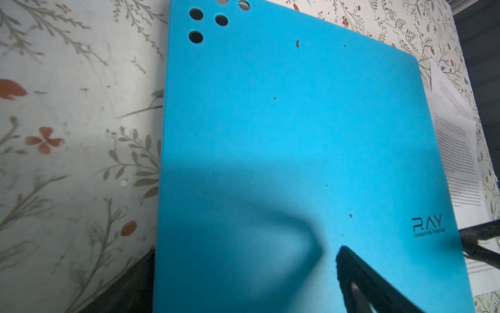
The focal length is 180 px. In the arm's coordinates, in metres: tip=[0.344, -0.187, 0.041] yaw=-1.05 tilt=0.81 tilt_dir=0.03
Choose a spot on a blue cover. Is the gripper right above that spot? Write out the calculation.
Blue cover: at (302, 167)
Where the gripper would land: (248, 258)
Offset right in the picture ≈ 0.031 m
Offset up in the picture ≈ 0.046 m
Picture right, in the arm's axes = (cos(yaw), sin(yaw)) = (cos(-1.05), sin(-1.05)) = (0.498, -0.867)
Picture up, in the arm's axes = (-sin(yaw), cos(yaw)) = (0.867, 0.498)
Move = offset right * picture right + offset up * picture up = 0.031 * (0.498, -0.867) + 0.046 * (0.867, 0.498) = (0.055, -0.004) m
Goal = tip + move = (0.344, -0.187) + (0.055, -0.004) = (0.399, -0.191) m
Length of the move = sqrt(0.055^2 + (-0.004)^2) = 0.055 m
Lined up (within 0.02 m)? 0.055 >= 0.02, so no
